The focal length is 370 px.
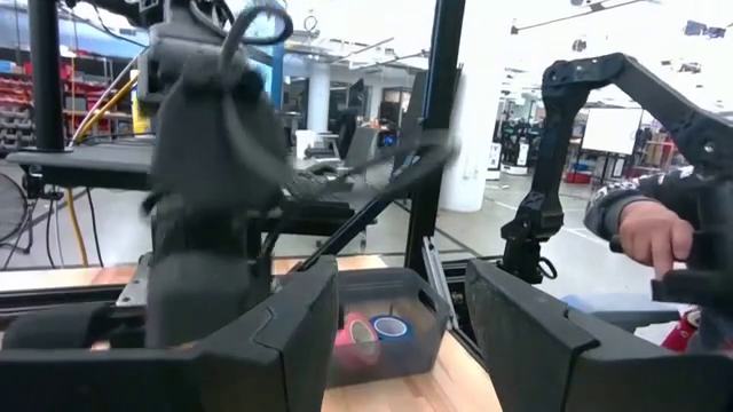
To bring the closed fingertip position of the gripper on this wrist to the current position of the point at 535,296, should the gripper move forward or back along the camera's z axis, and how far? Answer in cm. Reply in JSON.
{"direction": "back", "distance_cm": 3.1}

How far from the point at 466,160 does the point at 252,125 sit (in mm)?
4107

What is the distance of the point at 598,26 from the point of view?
14.721 feet

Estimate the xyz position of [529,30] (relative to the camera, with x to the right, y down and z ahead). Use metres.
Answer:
(2.055, -2.310, 4.728)

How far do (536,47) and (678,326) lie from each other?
4.916m

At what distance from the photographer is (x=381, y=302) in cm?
56.2

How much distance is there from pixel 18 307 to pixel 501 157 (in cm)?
514.5

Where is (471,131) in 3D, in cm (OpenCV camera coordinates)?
(111.2, -86.5, 406.4)

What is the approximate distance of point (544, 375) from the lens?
6.7 centimetres

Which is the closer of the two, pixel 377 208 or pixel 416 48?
pixel 377 208

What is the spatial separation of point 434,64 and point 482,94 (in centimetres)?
377.1

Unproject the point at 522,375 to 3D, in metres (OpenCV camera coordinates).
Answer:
(0.031, 0.034, 0.075)

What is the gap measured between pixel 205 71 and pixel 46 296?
50.5cm

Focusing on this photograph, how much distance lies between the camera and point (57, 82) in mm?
759

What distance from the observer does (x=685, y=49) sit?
4169 mm

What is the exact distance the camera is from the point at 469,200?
4198 millimetres

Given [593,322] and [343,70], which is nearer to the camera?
[593,322]

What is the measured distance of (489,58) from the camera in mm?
3951

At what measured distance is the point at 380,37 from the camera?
14.925ft

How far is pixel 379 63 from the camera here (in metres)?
4.630

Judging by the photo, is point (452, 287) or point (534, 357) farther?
point (452, 287)

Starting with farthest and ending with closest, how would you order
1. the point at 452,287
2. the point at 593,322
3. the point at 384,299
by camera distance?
the point at 452,287 → the point at 384,299 → the point at 593,322

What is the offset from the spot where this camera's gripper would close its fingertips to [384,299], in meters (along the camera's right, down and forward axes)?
(0.012, 0.117, 0.453)

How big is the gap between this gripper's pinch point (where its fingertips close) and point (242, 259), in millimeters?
128

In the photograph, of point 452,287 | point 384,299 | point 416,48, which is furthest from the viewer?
point 416,48

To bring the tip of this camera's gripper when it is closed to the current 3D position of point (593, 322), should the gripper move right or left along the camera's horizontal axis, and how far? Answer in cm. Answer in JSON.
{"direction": "right", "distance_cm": 3.1}
